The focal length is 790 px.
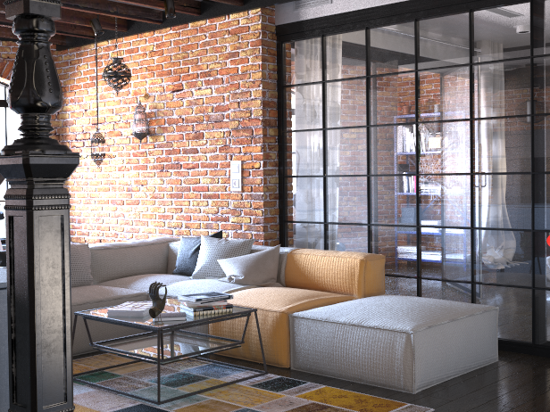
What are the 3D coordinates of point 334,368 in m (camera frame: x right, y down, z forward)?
(0.35, 0.95, 4.65)

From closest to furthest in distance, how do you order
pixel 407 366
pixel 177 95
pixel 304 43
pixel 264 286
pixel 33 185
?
1. pixel 33 185
2. pixel 407 366
3. pixel 264 286
4. pixel 304 43
5. pixel 177 95

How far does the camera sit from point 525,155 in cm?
522

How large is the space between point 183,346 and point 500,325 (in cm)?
218

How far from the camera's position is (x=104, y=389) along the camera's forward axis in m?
4.37

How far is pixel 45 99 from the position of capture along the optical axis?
237cm

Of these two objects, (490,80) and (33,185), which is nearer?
(33,185)

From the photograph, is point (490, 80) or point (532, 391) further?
point (490, 80)

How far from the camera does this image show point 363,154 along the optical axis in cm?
607

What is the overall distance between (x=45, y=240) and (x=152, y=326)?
182 centimetres

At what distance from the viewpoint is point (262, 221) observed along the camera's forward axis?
21.4 feet

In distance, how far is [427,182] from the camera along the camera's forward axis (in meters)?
5.71

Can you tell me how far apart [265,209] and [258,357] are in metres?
1.77

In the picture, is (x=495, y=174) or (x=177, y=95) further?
(x=177, y=95)

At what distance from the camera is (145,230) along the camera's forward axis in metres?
7.52

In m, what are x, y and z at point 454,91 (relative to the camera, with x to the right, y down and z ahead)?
(1.25, -0.80, 5.55)

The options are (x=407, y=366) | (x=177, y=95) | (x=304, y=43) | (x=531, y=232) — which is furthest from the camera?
(x=177, y=95)

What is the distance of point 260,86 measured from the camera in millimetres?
6484

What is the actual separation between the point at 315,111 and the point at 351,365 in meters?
2.46

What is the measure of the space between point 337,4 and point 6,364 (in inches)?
169

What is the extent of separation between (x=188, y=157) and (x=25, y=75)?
472 cm

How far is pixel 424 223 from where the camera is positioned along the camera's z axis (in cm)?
574

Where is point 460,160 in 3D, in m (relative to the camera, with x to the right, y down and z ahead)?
(1.29, -0.32, 5.53)
